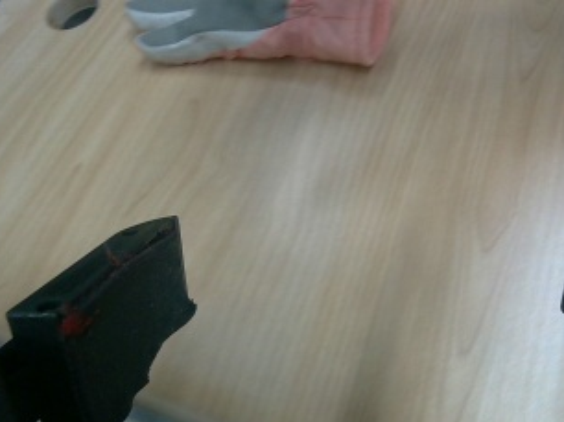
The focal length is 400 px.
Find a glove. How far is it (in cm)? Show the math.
Location: (199, 30)
Opposite edges: (142, 33), (387, 33)
Size in the image = 387 - 142 = 245 px
True size ≈ 18.5 cm
Distance from the camera = focal length × true size / size in the image = 400 × 18.5 / 245 = 30.2 cm
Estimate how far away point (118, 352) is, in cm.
6.7
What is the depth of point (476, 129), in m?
0.258
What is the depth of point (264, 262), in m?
0.240
